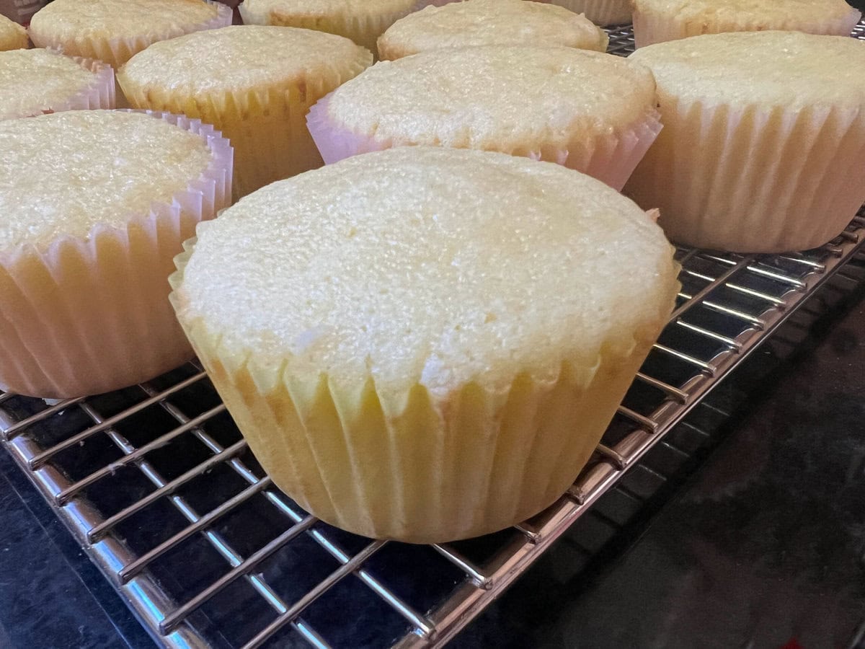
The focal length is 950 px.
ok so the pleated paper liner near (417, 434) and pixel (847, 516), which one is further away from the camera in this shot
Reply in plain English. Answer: Pixel (847, 516) is farther.
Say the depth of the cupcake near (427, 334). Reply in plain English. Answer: Approximately 13 centimeters.
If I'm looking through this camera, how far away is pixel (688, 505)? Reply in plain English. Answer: 16 centimeters from the camera.
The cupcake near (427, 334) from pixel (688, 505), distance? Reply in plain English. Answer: Around 7 centimeters.
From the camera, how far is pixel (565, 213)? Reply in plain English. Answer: Somewhere near 14 centimeters.
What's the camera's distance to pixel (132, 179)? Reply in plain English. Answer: Looks like 17 centimeters.
